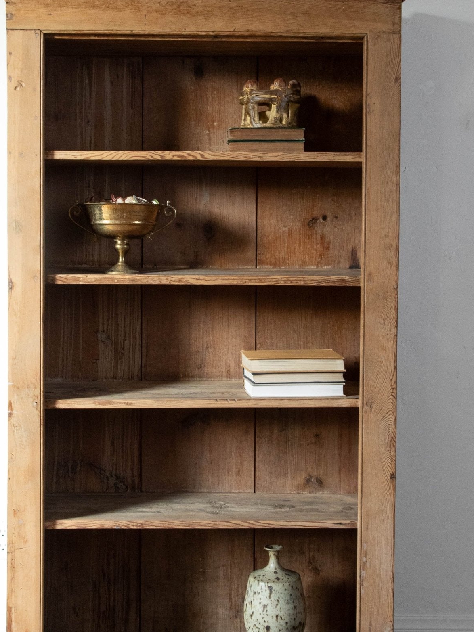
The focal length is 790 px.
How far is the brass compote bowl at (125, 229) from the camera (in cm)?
227.1
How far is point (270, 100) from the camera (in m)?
2.295
